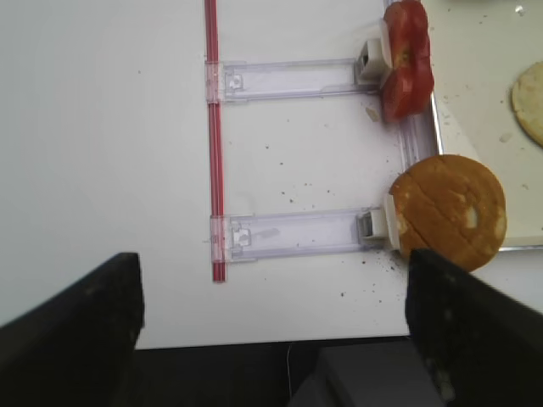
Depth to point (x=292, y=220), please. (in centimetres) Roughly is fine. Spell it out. Thirty-five centimetres
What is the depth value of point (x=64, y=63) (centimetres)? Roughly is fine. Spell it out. Thirty-eight centimetres
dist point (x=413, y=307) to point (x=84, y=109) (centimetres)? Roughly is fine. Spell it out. Thirty-four centimetres
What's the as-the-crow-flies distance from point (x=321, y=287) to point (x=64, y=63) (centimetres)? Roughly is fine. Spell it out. Thirty centimetres
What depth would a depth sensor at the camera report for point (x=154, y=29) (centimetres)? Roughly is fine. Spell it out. Thirty-eight centimetres
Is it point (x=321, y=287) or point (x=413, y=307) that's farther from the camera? Point (x=321, y=287)
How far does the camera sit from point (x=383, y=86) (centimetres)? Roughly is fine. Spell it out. Thirty-five centimetres
